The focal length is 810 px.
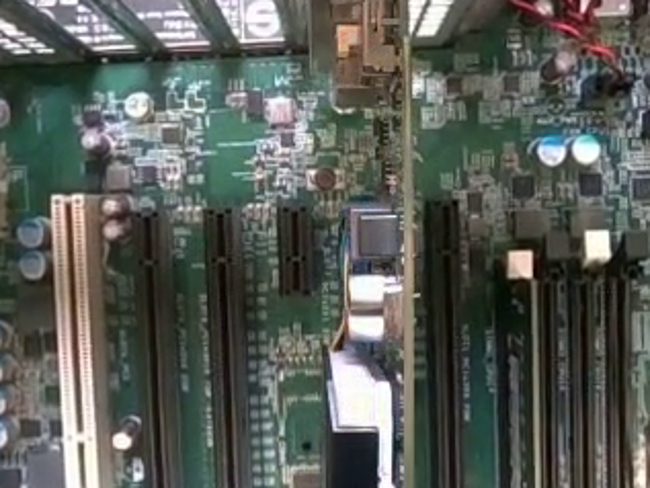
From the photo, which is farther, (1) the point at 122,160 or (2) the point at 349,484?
(1) the point at 122,160

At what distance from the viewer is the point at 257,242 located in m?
0.229

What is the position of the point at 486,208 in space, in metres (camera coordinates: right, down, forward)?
(0.045, -0.010, 0.228)

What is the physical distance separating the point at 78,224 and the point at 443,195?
0.329ft

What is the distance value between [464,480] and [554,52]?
0.122 metres

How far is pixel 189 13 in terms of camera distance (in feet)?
0.622

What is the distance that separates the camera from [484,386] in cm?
22.9

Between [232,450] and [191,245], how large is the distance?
59 mm

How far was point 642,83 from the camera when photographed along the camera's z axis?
0.224 meters

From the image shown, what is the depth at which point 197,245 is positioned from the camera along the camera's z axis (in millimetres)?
230

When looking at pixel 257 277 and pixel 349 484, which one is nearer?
pixel 349 484

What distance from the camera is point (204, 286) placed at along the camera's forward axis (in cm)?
22.9

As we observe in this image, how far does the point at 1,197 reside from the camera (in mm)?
225

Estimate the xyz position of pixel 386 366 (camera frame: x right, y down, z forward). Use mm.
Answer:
(12, 24, 159)

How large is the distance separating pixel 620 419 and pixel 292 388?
9.3 cm

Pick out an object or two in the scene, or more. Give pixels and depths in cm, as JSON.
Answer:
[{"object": "green motherboard", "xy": [183, 126], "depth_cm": 22.9}, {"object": "gpu", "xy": [357, 392], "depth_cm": 15.1}]

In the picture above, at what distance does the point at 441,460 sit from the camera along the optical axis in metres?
0.226
